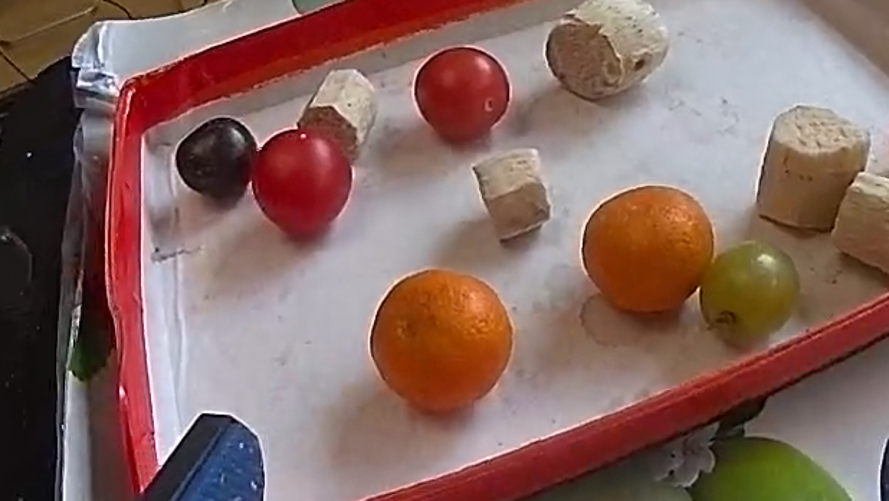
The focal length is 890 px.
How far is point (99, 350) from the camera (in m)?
0.229
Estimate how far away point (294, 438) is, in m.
0.219
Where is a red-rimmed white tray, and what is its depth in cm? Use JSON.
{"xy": [778, 0], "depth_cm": 36.2}
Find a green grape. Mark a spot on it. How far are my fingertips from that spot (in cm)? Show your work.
Where the fingertips would meet: pixel (574, 427), depth ≈ 12.9 cm
Green grape: pixel (747, 294), depth ≈ 22.2 cm
Forward = object depth - fingertip depth = 22.2 - 12.9 = 9.3 cm
Right of the fingertips ≈ 4.5 cm
Down from the fingertips ≈ -0.8 cm
Straight-line distance = √(forward² + right² + down²) = √(9.3² + 4.5² + (-0.8)²) = 10.4 cm
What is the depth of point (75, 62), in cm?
32.1
